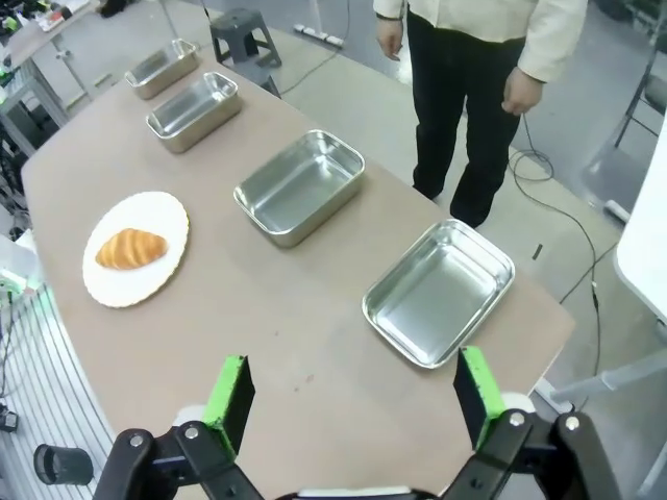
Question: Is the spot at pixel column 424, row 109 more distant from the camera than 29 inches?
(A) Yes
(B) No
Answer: A

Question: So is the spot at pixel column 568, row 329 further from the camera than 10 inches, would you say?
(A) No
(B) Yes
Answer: B

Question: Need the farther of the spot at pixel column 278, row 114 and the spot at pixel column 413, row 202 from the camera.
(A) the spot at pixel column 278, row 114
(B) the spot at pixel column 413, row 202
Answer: A

